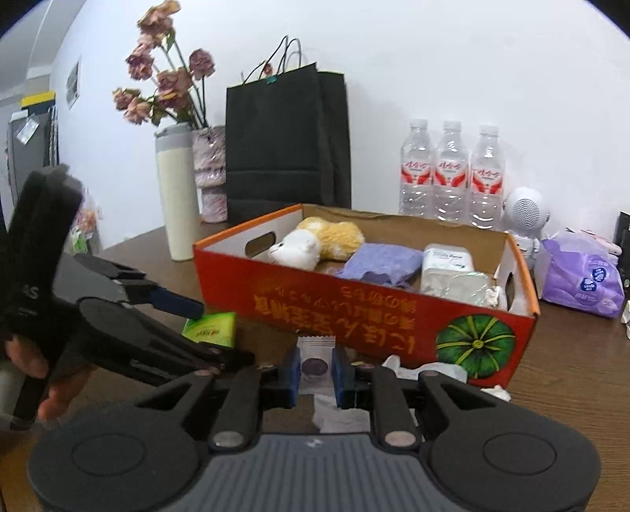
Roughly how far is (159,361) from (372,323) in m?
0.15

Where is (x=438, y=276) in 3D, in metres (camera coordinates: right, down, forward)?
(0.131, -0.008, 0.295)

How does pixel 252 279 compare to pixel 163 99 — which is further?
pixel 163 99

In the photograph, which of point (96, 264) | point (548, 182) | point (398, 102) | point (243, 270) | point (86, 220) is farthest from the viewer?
point (86, 220)

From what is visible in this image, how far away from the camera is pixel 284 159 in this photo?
50.8 cm

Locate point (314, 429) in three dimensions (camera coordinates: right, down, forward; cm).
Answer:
(-0.1, 9.4, 17.4)

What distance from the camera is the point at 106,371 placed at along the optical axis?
215 mm

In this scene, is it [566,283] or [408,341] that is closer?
[408,341]

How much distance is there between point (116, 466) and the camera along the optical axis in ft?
0.13

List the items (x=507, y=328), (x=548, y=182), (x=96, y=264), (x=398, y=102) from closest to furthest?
(x=507, y=328) < (x=96, y=264) < (x=548, y=182) < (x=398, y=102)

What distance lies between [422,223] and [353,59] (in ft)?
1.26

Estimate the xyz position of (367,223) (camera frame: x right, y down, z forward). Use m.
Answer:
(0.077, -0.088, 0.422)

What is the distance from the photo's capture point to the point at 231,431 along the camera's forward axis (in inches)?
2.30

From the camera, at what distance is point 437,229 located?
374 millimetres

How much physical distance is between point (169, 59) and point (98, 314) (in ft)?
3.02

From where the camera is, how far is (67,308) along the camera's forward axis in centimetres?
11.1

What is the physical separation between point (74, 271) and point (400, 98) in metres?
0.56

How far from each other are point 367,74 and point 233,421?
0.61 metres

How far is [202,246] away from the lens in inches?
12.09

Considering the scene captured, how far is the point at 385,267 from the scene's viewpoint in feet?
1.08

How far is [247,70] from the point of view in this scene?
0.58m

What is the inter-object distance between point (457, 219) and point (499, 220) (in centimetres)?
7.6

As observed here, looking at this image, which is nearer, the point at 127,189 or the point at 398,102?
the point at 398,102
